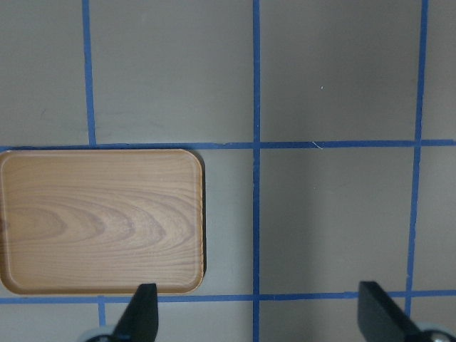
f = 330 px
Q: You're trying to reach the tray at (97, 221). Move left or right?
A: left
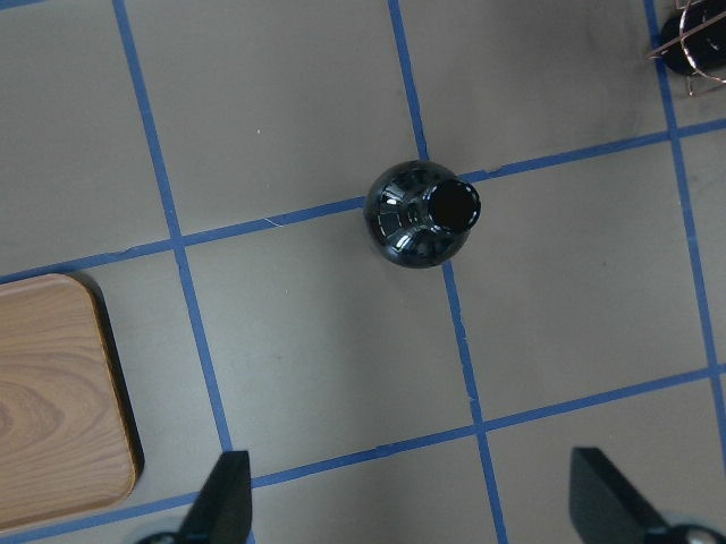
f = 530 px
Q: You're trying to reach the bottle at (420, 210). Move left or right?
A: right
